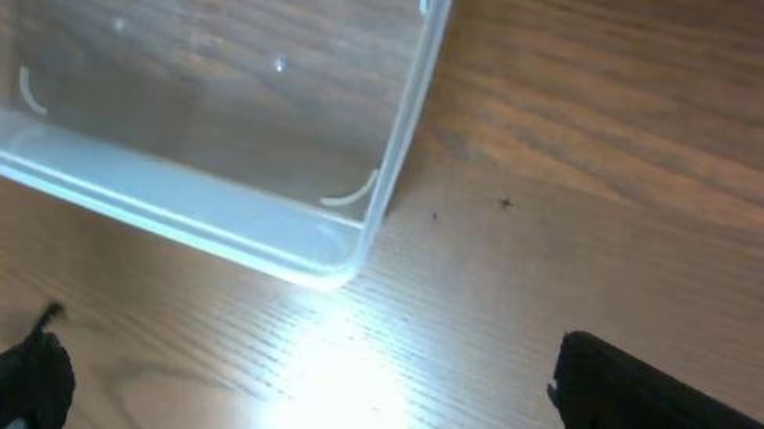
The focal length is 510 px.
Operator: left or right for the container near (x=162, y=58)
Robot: Left
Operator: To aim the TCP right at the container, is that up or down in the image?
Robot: Up
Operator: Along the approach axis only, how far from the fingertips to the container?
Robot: Approx. 26.7 cm
